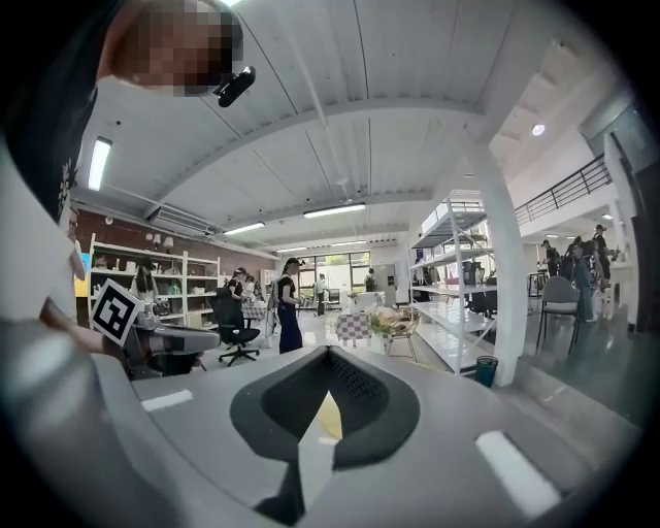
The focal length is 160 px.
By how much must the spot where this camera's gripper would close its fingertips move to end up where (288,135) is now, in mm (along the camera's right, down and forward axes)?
(-476, -1614, 1352)

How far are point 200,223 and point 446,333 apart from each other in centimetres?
571.8

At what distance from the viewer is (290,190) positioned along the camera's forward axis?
2.58 metres

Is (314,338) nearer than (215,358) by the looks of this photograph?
No

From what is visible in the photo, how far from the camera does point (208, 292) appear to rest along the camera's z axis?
3480mm

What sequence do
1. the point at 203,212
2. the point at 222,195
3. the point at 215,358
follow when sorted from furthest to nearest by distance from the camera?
the point at 203,212, the point at 222,195, the point at 215,358

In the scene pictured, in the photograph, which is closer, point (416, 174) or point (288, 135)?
point (288, 135)

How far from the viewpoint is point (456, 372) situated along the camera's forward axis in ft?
3.77

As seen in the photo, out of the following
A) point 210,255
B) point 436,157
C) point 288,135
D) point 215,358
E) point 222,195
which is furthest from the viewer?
point 210,255

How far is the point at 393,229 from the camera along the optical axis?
14.468ft

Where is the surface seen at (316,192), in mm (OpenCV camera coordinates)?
(-251, -1432, 2724)

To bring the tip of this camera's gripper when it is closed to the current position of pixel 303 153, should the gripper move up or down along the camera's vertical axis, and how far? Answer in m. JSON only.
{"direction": "up", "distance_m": 1.587}

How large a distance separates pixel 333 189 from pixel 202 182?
89.24 inches

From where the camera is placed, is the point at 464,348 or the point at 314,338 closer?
the point at 464,348

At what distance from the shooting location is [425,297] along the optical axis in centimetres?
512.9

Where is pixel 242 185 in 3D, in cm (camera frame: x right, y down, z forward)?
(-146.2, -141.5, 224.0)

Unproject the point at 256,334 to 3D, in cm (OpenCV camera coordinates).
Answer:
(-112.7, 101.4, 216.0)

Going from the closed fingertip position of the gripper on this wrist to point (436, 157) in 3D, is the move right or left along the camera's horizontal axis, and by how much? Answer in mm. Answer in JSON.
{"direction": "right", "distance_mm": 1584}

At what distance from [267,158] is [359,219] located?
2772 millimetres

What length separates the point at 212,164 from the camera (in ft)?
4.68

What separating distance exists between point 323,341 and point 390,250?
3.57 metres

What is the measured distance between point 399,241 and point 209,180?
5.22m

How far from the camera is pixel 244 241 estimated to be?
478.9 centimetres

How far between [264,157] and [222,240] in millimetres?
3436

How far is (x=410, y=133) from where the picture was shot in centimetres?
140.2

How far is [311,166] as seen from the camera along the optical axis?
6.711 feet

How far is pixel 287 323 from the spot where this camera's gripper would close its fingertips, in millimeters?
1860
